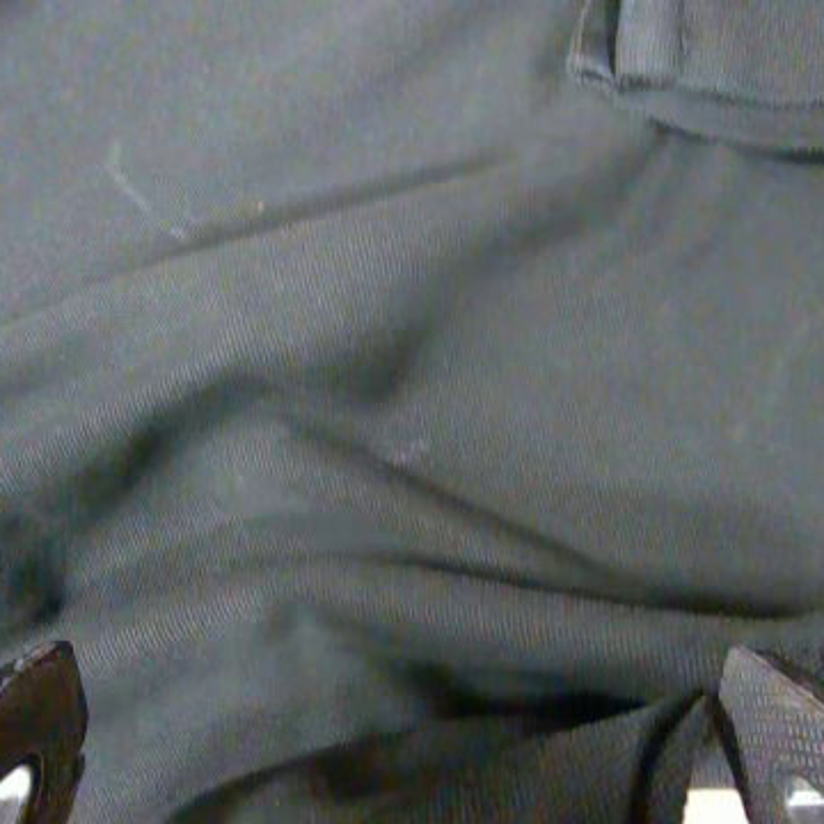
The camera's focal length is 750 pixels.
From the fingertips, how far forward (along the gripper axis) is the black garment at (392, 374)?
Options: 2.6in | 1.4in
2.6in

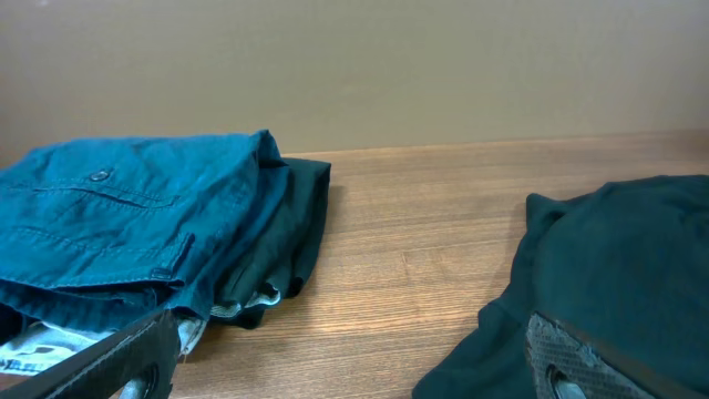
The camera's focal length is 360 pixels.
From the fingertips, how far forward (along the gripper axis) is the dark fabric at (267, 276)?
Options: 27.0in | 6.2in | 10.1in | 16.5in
6.2in

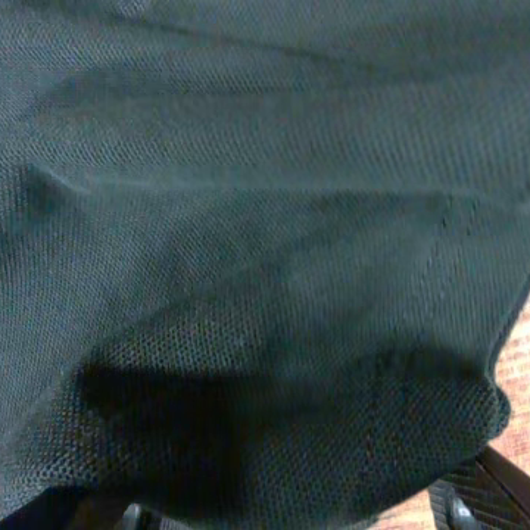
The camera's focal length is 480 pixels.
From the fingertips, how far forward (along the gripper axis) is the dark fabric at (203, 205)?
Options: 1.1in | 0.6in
0.6in

